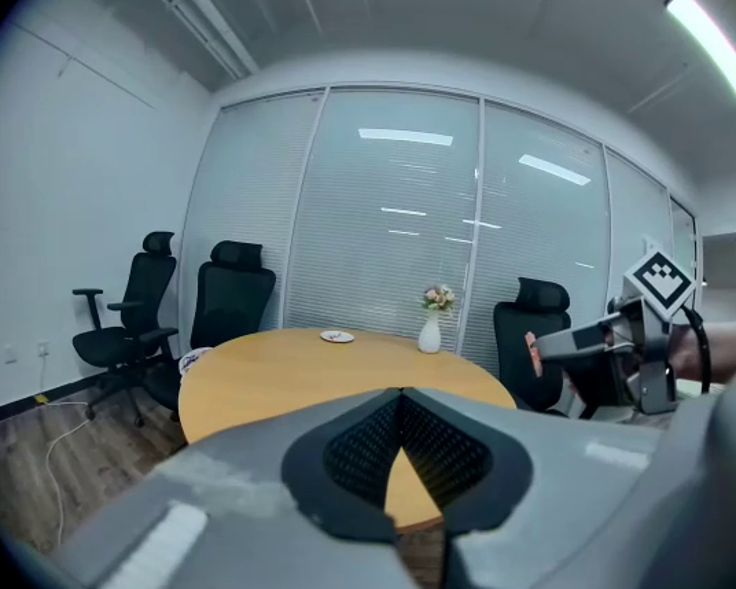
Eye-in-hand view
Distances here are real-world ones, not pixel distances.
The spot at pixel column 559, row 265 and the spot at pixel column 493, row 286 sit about 50.3cm from each other.
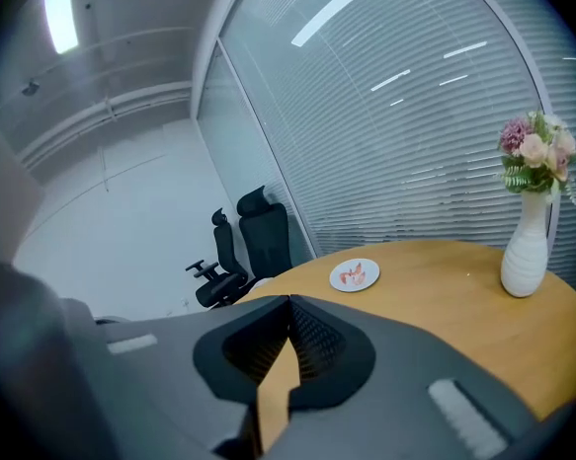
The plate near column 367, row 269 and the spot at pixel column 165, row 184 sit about 206.8cm from each other.
